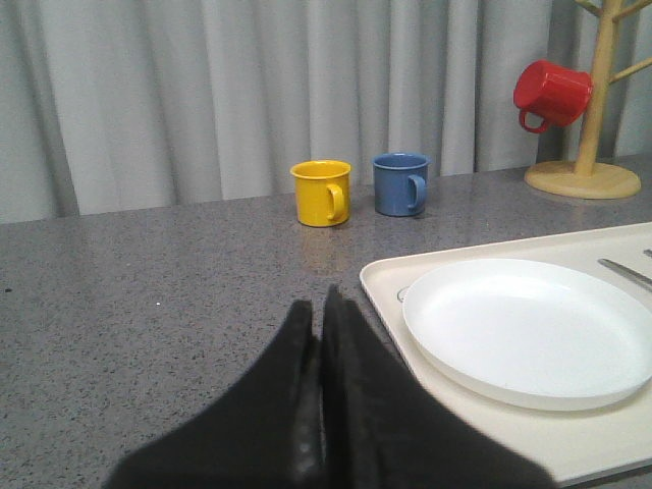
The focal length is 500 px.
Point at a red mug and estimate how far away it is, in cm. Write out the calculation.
Position in the image: (551, 91)
Opposite edges: (515, 88), (584, 110)
Size in the image = √((584 − 515)² + (110 − 88)²) = 72 px
True size ≈ 9.9 cm
Distance = focal length × true size / size in the image = 500 × 9.9 / 72 = 68.8 cm
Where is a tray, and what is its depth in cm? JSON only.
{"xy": [581, 445], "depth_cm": 29.7}
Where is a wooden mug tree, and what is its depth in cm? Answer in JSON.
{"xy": [585, 178], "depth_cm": 72.7}
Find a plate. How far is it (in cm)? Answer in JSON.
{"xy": [537, 335], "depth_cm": 39.7}
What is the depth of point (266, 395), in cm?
7.6
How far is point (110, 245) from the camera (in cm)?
61.4
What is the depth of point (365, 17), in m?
0.710
